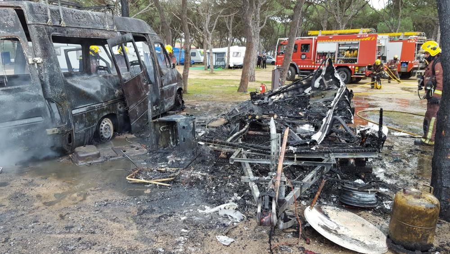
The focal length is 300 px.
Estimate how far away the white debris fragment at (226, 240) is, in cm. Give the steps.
Edge pixels: (216, 236), (231, 243)
Real size ≈ 17.3 cm
Size in the image = √((231 - 216)² + (243 - 236)²) = 17 px
Distance from the camera = focal length · real size / size in the image = 300 · 17.3 / 17 = 305.3 cm
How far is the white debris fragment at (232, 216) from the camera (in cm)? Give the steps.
Edge pixels: (220, 209), (245, 219)
Real size ≈ 30.9 cm
Size in the image = √((245 - 220)² + (219 - 209)²) = 27 px
Distance from the camera = focal length · real size / size in the image = 300 · 30.9 / 27 = 343.3 cm
